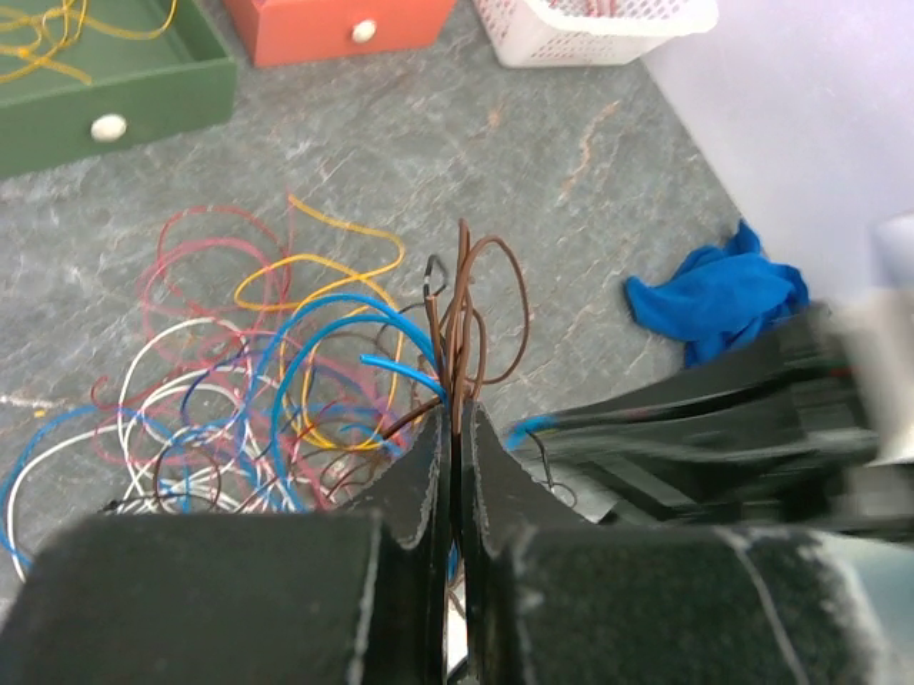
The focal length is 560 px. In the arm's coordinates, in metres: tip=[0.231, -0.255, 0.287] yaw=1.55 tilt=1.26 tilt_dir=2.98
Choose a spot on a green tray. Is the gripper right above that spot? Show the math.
Green tray: at (169, 84)
Spot straight below the gripper: (299, 496)
Offset right in the picture ≈ -0.121 m
Offset up in the picture ≈ 0.255 m
Picture right, in the arm's axes = (cos(yaw), sin(yaw)) = (cos(1.55), sin(1.55)) = (0.021, 1.000)
Picture up, in the arm's axes = (-sin(yaw), cos(yaw)) = (-1.000, 0.021)
Move = offset right * picture right + offset up * picture up = -0.121 * (0.021, 1.000) + 0.255 * (-1.000, 0.021) = (-0.258, -0.116) m
New position = tip + move = (0.231, -0.255) + (-0.258, -0.116) = (-0.027, -0.371) m
Distance to move = sqrt((-0.258)^2 + (-0.116)^2) = 0.283 m
Lined up (within 0.02 m)? 0.283 >= 0.02, so no
